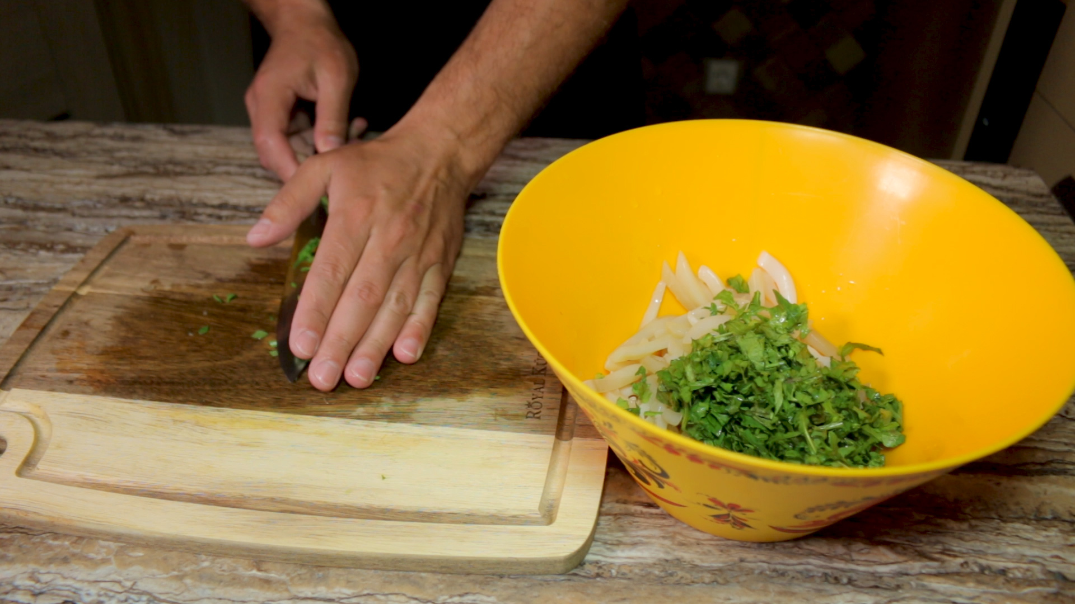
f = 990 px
The camera sees the chef's knife at a depth of 66 centimetres.
